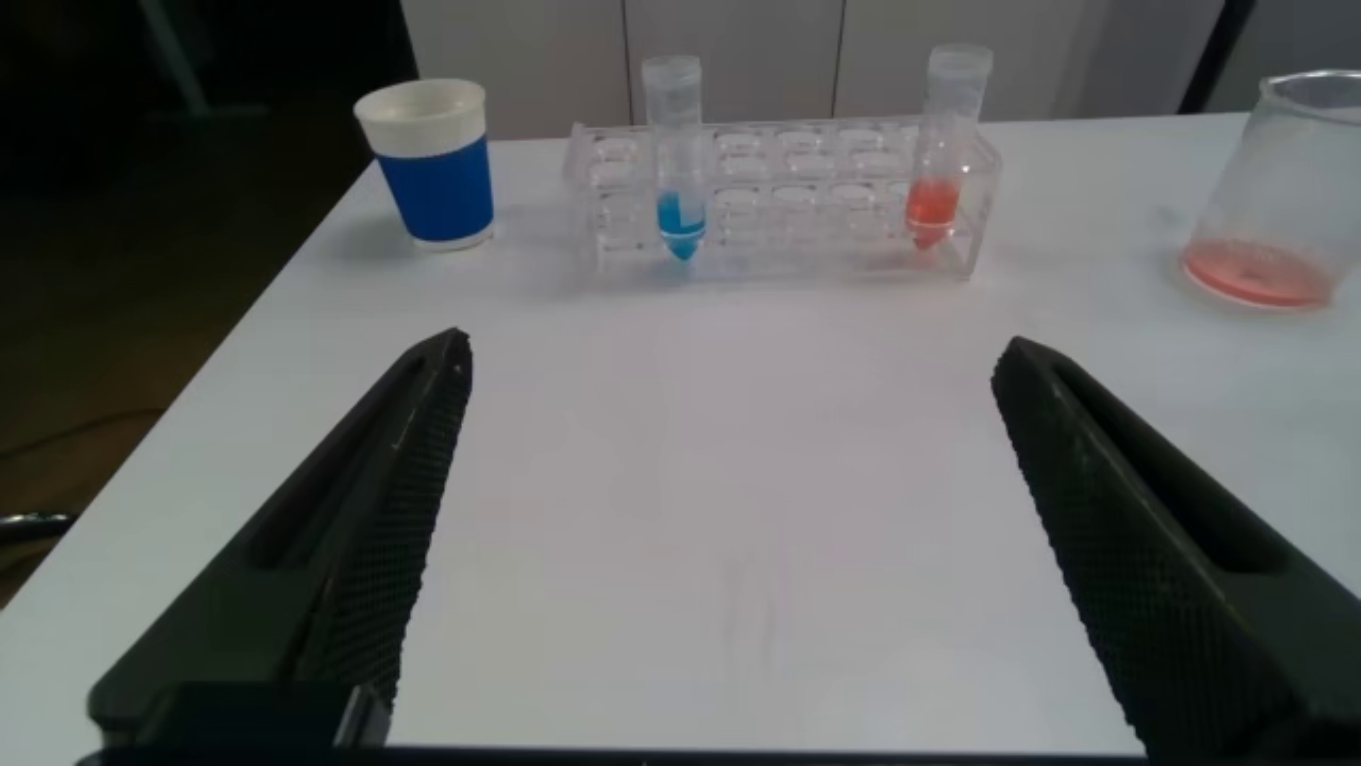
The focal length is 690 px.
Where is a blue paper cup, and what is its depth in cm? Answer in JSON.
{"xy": [437, 126], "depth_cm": 40.3}
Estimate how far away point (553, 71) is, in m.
1.220
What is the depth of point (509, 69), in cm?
116.9
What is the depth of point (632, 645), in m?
0.248
